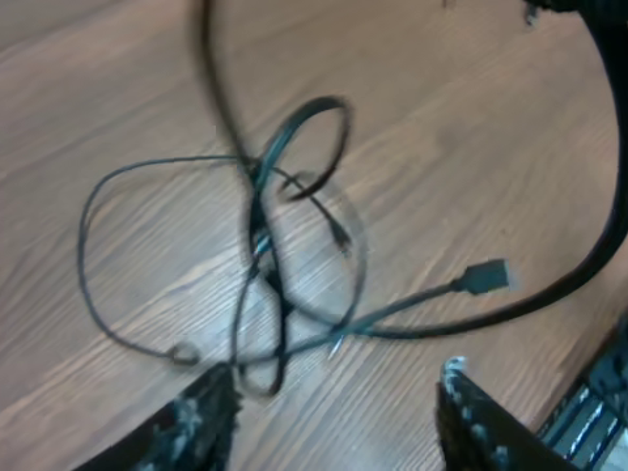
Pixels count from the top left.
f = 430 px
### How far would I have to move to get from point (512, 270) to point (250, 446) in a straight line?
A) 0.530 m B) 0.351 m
B

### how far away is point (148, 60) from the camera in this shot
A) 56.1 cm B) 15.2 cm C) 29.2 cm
A

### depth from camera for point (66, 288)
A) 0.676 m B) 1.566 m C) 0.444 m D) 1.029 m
C

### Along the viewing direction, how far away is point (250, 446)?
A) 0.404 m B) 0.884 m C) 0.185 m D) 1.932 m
A

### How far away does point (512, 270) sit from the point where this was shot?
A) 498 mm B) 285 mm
A

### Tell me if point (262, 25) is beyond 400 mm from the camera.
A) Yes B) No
A

